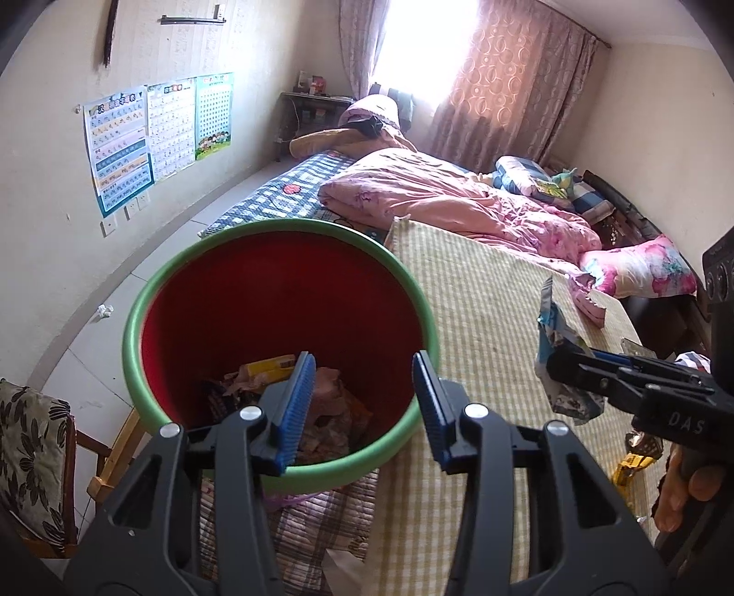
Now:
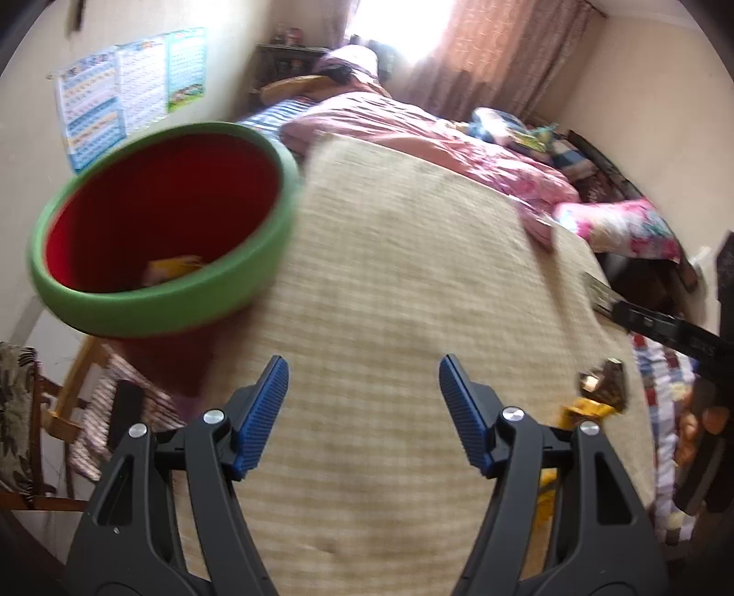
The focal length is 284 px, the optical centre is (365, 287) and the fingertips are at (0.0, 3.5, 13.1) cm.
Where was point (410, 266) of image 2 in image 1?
[508, 369]
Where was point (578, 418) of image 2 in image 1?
[628, 472]
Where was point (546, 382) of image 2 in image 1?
[605, 446]
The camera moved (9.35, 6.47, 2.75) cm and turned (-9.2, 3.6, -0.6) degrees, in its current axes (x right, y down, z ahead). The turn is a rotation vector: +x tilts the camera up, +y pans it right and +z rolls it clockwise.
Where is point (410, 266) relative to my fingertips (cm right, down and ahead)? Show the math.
In image 1: (508, 369)
Lens distortion: too large to triangulate
Depth ≈ 25.7 cm
Right of the camera = (x - centre x) × depth / focal length = (410 - 365) × 25.7 / 284 = 4.1 cm
Down from the camera = (y - centre y) × depth / focal length = (266 - 287) × 25.7 / 284 = -1.9 cm
Offset = (right, down, depth) - fingertips = (4.1, -1.9, 25.7) - (0.0, 3.5, 13.1) = (4.1, -5.4, 12.6) cm
Would the fingertips close on that exact spot? no
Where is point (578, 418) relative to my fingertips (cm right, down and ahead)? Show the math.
In image 1: (628, 472)
Lens distortion: too large to triangulate
Depth ≈ 16.9 cm
Right of the camera ≈ 18.1 cm
Down from the camera ≈ 11.1 cm
Offset = (right, down, depth) - fingertips = (18.1, 11.1, 16.9) - (0.0, 3.5, 13.1) = (18.1, 7.6, 3.8) cm
Would the fingertips close on that exact spot? no
